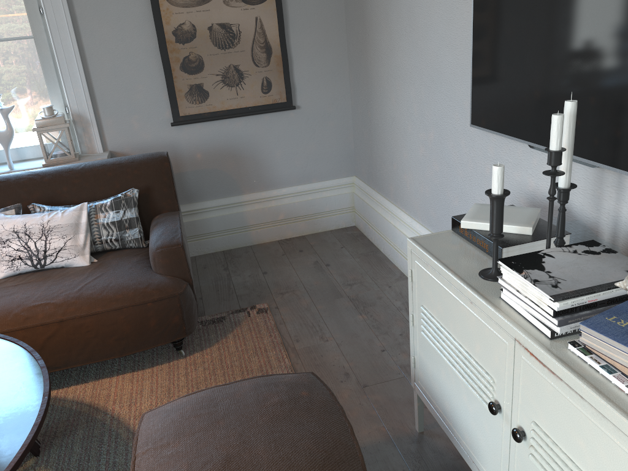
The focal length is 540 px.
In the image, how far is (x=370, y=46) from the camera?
3.10 meters

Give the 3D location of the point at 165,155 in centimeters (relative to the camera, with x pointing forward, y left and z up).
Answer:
(288, 79, 41)

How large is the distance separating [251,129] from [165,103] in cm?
55

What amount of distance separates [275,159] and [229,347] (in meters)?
1.47

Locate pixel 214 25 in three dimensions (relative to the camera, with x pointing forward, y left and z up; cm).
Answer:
(321, 58, 122)

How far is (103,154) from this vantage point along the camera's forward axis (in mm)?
3218

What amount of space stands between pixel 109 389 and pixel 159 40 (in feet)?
6.43

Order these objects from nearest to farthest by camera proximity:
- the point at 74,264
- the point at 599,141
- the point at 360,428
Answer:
1. the point at 599,141
2. the point at 360,428
3. the point at 74,264

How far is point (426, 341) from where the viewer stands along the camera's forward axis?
1.71 m

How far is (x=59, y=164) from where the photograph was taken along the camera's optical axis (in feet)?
10.2

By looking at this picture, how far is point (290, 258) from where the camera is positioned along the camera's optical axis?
11.4ft

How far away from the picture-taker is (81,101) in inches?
125

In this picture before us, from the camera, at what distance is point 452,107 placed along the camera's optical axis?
2326mm

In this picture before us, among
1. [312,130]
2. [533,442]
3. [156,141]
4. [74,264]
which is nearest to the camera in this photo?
[533,442]

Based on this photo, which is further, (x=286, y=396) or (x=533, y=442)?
(x=286, y=396)

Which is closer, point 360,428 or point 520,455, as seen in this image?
point 520,455

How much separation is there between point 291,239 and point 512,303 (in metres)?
2.57

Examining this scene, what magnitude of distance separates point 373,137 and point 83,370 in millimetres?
2052

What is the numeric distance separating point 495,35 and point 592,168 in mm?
593

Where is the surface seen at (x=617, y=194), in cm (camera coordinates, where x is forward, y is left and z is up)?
(152, -85, 11)

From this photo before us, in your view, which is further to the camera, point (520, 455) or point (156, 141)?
point (156, 141)

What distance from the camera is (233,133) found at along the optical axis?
11.5ft

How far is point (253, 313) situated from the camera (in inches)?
112
